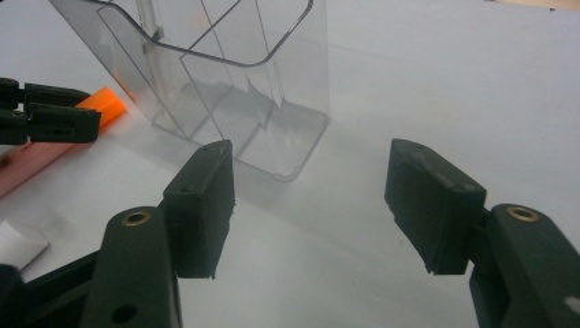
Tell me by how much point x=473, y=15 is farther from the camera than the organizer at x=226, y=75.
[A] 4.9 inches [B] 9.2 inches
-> A
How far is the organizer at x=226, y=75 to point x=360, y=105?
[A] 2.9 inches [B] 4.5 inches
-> B
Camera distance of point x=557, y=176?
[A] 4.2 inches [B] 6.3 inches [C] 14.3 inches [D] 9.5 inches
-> B
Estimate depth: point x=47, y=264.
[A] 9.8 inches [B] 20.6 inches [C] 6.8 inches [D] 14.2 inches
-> C
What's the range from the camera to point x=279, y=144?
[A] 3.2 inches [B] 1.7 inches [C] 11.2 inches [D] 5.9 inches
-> D
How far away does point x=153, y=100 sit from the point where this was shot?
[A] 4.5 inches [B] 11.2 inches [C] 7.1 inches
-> C
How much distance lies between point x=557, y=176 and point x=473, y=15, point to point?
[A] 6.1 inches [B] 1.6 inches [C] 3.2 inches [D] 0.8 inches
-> A
